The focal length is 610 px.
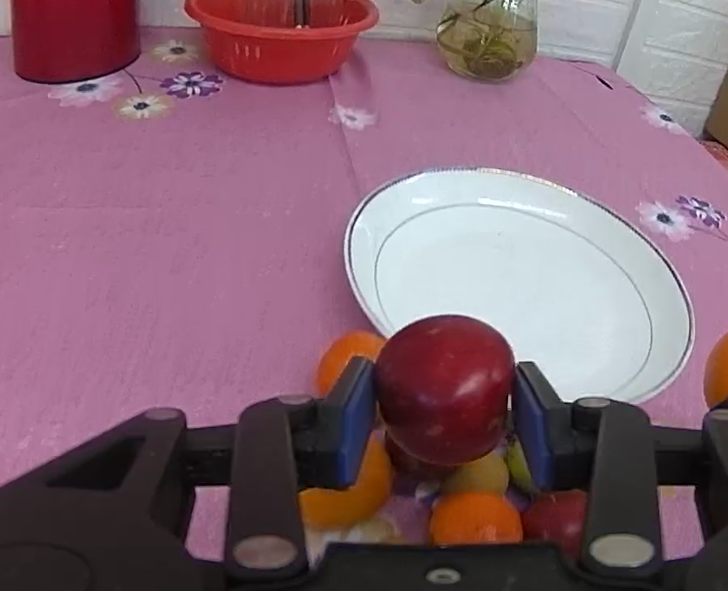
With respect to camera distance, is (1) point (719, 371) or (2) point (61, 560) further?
(1) point (719, 371)

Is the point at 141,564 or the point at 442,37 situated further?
the point at 442,37

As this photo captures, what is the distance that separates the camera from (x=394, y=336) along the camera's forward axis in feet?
0.481

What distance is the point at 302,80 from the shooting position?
0.520m

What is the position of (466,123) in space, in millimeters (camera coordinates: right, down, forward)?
(89, -151, 513)

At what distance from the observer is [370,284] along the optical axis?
1.020ft

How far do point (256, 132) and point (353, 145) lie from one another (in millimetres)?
77

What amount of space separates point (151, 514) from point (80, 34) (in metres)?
0.527

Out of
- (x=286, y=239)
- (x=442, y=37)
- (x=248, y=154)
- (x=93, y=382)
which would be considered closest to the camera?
(x=93, y=382)

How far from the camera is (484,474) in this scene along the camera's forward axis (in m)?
0.234

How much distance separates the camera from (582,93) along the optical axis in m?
0.614

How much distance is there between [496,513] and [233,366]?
14.5cm

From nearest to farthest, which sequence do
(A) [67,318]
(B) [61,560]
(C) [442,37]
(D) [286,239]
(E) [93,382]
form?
(B) [61,560]
(E) [93,382]
(A) [67,318]
(D) [286,239]
(C) [442,37]

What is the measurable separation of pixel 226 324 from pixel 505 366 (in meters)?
0.200

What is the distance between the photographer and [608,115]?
57.7 centimetres

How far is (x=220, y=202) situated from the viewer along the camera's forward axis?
15.00 inches

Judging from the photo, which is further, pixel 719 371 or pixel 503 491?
pixel 503 491

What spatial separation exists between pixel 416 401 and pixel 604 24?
0.720 metres

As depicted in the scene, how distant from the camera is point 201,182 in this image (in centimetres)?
39.6

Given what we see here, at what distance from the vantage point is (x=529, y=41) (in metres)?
0.569

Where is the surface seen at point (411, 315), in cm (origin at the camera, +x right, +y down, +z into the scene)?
(2.5, 1.1, 31.8)

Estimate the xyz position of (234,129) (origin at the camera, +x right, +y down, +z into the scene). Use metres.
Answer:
(-0.103, -0.126, 0.452)

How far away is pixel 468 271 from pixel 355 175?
0.122 metres
